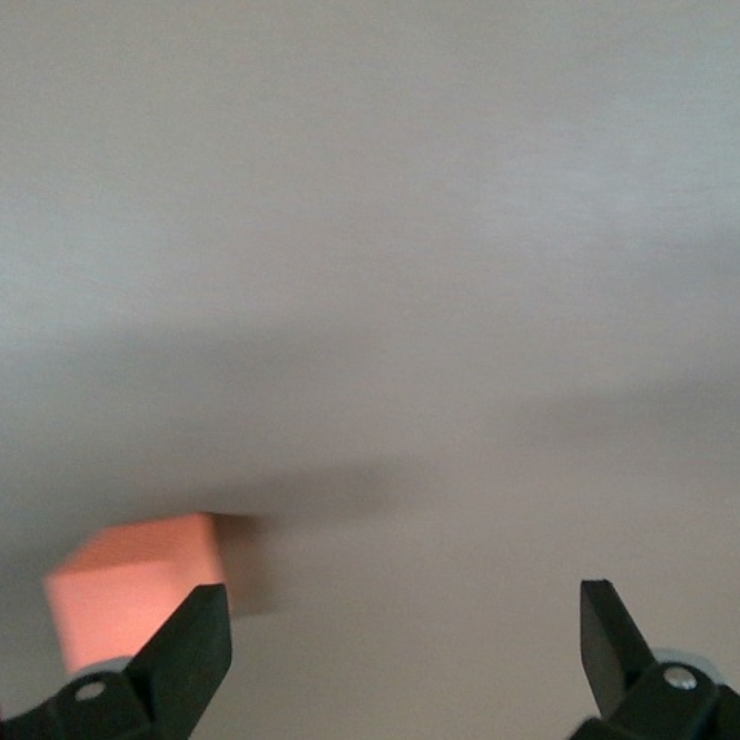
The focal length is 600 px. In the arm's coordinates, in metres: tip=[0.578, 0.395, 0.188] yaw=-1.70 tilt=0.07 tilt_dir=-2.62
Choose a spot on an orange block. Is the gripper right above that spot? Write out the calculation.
Orange block: at (113, 592)
Where the gripper would land: (409, 419)
Error right in the picture ≈ -0.141 m
Error up in the picture ≈ -0.062 m
Picture right, in the arm's axes = (cos(yaw), sin(yaw)) = (cos(-1.70), sin(-1.70)) = (-0.129, -0.992)
Picture up, in the arm's axes = (-sin(yaw), cos(yaw)) = (0.992, -0.129)
Move = error right · picture right + error up · picture up = -0.141 · (-0.129, -0.992) + (-0.062) · (0.992, -0.129) = (-0.043, 0.148) m
Goal = tip + move = (0.578, 0.395) + (-0.043, 0.148) = (0.535, 0.543) m
Distance to move = √((-0.043)² + 0.148²) = 0.154 m
Lined up (within 0.02 m)? 0.154 ≥ 0.02, so no
